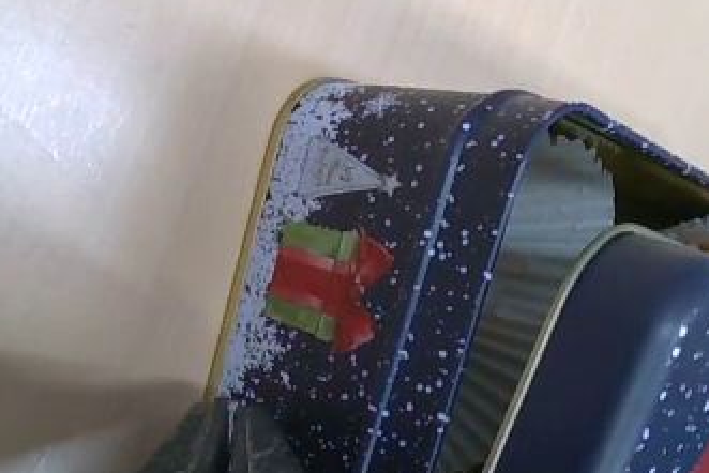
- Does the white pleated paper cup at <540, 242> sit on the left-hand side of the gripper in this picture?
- no
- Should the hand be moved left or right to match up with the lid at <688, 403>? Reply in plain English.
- From what I can see, right.
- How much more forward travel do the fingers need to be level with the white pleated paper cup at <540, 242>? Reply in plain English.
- 1.2 cm from the fingertips.
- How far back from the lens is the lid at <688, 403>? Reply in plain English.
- About 12.5 cm from the camera.
